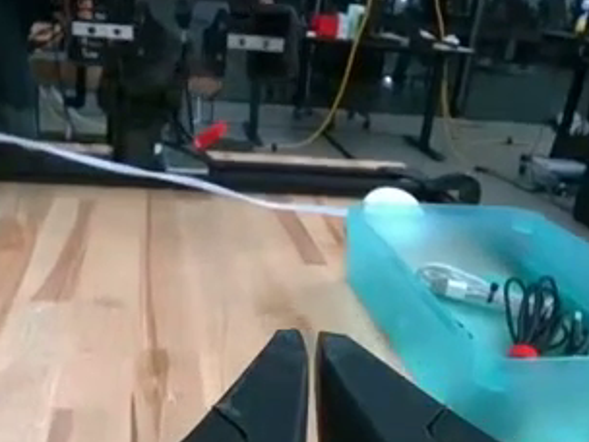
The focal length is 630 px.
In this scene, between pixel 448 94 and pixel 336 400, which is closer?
pixel 336 400

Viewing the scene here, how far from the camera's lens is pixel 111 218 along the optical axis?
2.090 feet

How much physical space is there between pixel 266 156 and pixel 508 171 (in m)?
3.884

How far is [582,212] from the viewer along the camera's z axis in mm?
3696

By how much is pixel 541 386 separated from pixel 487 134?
16.277 ft

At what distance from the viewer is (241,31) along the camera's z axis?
54.0 cm

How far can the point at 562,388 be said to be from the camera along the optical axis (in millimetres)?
352

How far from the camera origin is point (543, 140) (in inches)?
201.93

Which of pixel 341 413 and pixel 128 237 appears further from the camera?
pixel 128 237

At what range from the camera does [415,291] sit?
1.383 feet

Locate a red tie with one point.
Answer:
(524, 351)

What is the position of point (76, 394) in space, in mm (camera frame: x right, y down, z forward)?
(-129, 103, 362)

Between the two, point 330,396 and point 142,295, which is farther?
point 142,295

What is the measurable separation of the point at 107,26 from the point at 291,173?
33.5 centimetres

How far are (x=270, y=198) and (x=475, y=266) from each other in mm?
256

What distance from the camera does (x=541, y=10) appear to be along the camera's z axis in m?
4.766

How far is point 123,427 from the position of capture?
34.0 centimetres

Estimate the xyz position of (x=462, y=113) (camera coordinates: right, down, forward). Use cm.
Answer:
(126.8, -81.3, 493.5)

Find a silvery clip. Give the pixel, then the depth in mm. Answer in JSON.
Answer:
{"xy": [450, 280], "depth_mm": 543}
